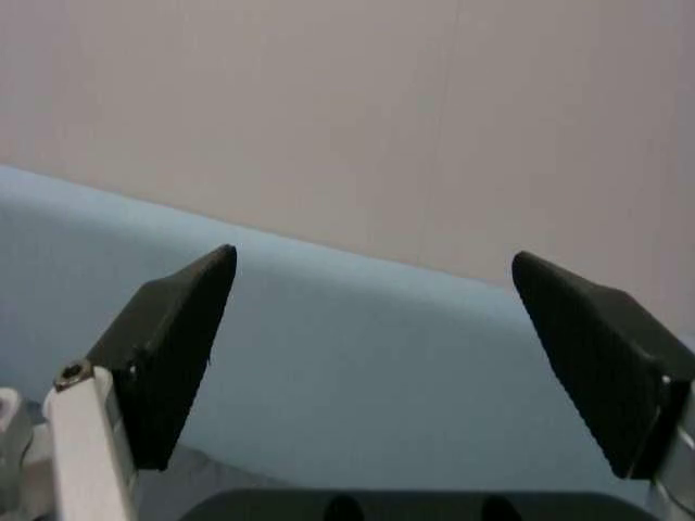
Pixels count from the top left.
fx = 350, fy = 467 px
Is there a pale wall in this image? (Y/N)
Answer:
Y
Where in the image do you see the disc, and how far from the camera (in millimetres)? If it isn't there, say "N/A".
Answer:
N/A
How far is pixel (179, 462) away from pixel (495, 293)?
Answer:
Around 703 mm.
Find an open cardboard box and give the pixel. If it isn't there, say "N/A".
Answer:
N/A
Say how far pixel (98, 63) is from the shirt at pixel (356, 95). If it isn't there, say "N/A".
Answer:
N/A
